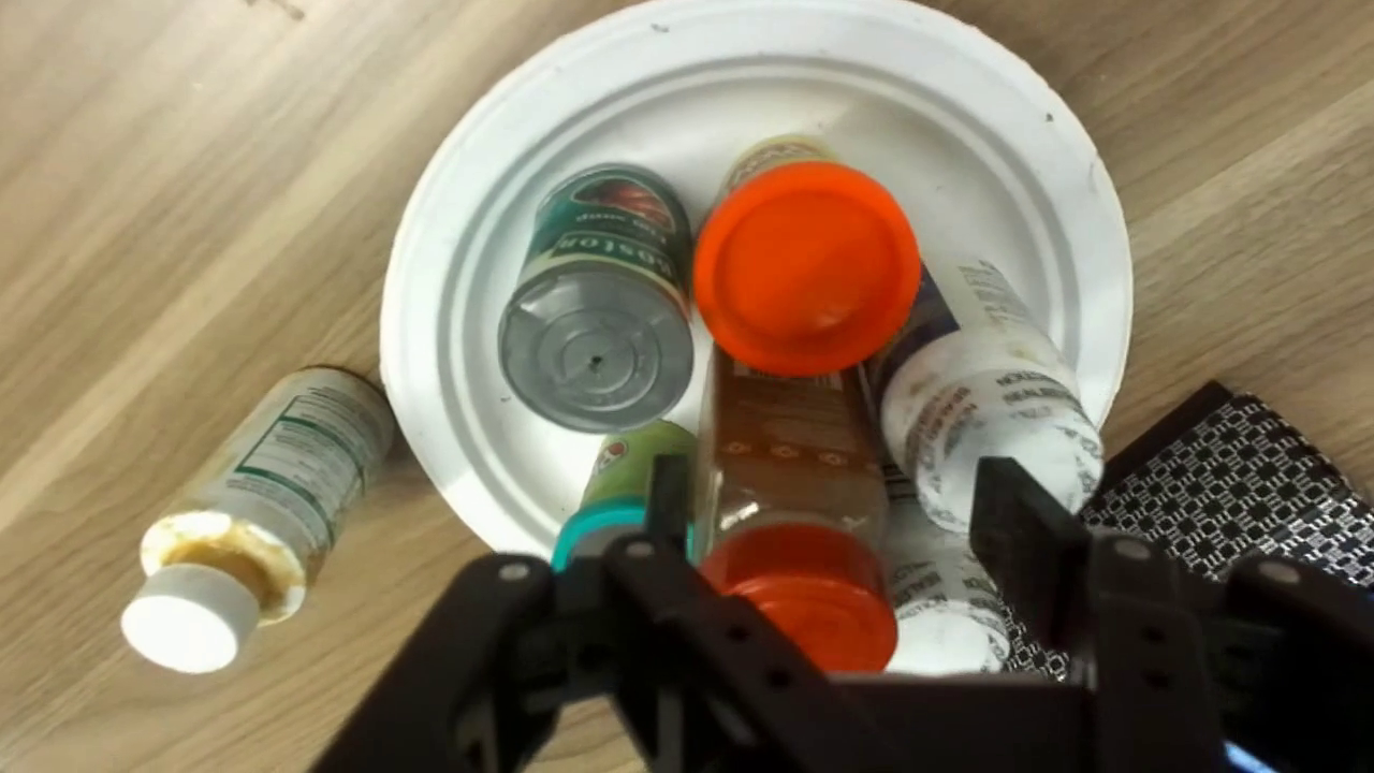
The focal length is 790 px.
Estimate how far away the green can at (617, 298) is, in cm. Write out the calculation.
Real span ≈ 3.9 cm
Opposite edges: (511, 298), (688, 298)
Apparent span = 688 - 511 = 177 px
Distance = focal length × real span / apparent span = 790 × 3.9 / 177 = 17.4 cm
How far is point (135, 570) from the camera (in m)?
0.310
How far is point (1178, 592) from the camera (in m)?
0.113
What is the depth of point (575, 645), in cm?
11.4
